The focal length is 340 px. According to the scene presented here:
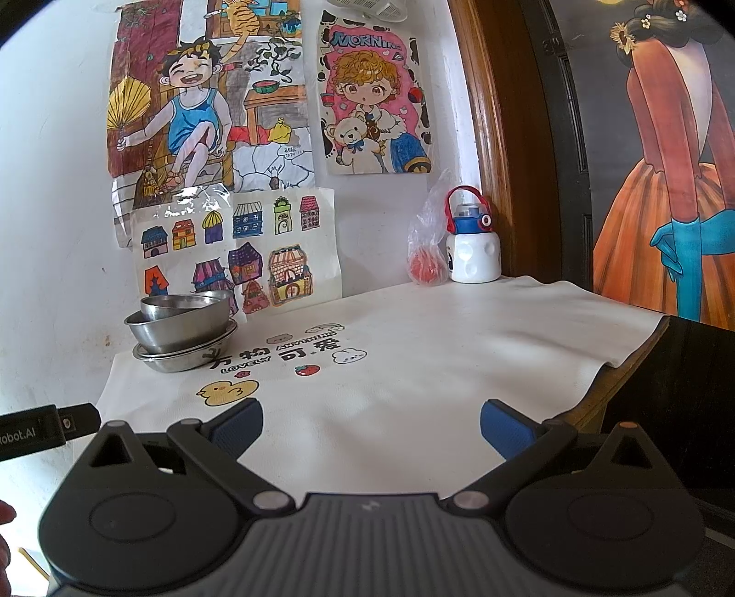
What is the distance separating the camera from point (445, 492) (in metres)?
0.186

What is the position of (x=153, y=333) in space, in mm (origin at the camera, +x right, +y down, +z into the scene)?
(-277, 17, 367)

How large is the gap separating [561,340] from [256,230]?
505 millimetres

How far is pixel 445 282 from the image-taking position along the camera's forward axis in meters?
0.687

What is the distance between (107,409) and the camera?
301mm

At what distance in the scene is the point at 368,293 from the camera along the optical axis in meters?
0.668

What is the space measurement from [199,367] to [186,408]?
11.0 centimetres

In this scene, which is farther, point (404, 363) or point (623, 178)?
point (623, 178)

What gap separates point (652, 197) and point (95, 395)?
1202 millimetres

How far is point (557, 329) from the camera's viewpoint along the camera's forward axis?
392 millimetres

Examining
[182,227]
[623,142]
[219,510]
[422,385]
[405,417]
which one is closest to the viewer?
[219,510]

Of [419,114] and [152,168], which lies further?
[419,114]

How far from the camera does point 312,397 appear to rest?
0.315m

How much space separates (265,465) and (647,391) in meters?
0.880

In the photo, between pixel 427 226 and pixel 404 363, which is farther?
pixel 427 226

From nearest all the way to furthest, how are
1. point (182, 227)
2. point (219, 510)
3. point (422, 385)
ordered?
1. point (219, 510)
2. point (422, 385)
3. point (182, 227)

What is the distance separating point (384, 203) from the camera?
67.2 centimetres

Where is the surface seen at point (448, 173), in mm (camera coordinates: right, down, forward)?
(176, -341, 730)

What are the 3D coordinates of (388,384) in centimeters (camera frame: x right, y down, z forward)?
(1.6, 6.3, 32.5)

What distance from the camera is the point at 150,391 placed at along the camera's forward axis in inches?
13.51

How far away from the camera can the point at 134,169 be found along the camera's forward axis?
421 millimetres

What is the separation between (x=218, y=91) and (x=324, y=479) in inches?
24.24

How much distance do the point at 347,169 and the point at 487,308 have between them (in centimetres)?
37.2
